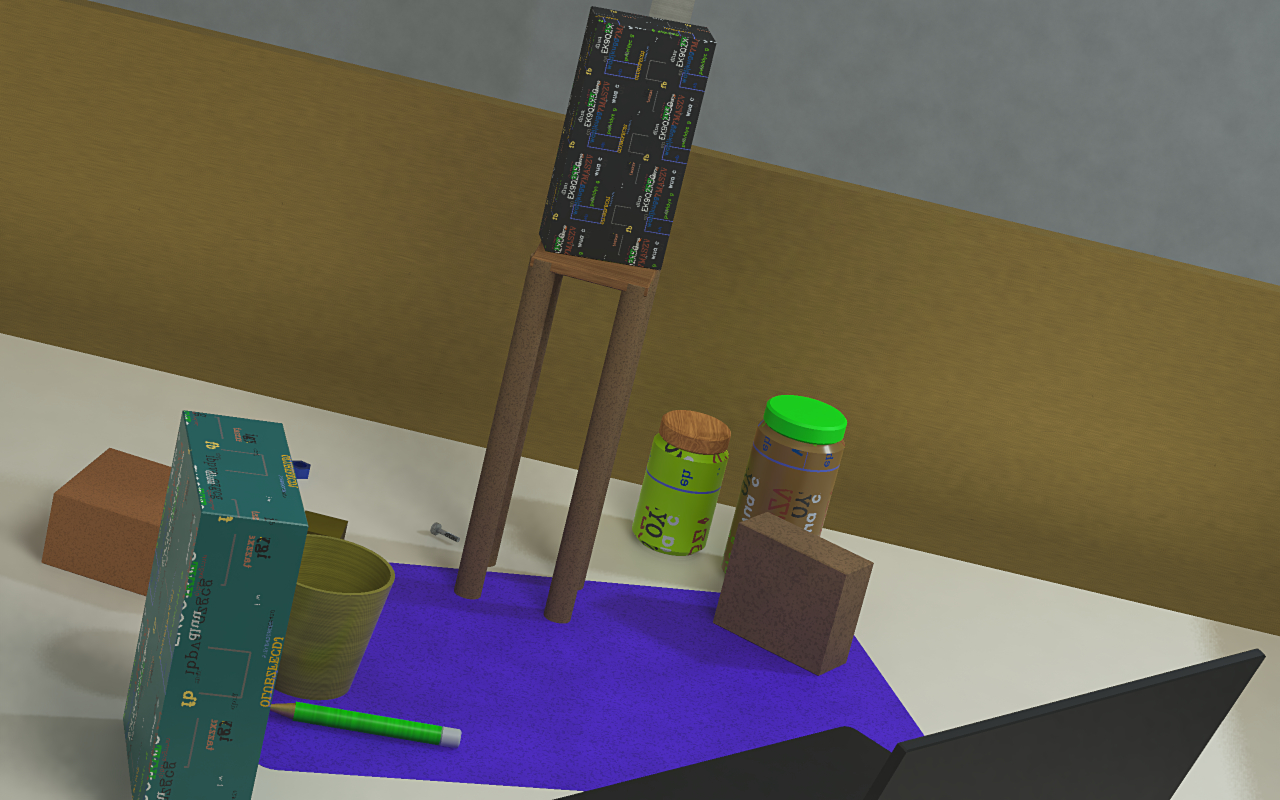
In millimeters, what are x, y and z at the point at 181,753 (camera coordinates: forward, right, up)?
(1976, -275, -212)

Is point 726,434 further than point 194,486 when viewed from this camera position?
Yes

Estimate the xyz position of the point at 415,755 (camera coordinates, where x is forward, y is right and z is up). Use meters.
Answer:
(2.174, -0.148, -0.235)

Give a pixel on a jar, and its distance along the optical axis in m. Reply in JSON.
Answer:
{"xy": [791, 465], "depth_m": 2.504}

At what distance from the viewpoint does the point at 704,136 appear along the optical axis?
16.825 ft

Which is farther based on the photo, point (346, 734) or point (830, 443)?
point (830, 443)

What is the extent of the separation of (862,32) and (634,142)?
106.91 inches

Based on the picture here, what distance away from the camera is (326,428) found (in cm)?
266.3

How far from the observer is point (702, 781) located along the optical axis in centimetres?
220.7

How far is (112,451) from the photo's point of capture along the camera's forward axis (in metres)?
2.382

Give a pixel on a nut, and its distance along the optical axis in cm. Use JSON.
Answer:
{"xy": [301, 469], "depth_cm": 255.2}

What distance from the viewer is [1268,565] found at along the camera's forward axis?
279.2 cm

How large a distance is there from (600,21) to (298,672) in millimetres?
495

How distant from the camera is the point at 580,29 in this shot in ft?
16.921

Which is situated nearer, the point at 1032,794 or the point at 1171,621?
the point at 1032,794

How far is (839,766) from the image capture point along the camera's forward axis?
2276mm

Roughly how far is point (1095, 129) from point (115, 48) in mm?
2469

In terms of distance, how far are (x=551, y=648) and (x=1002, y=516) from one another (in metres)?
0.564

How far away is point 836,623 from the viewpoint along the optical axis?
2.424 m
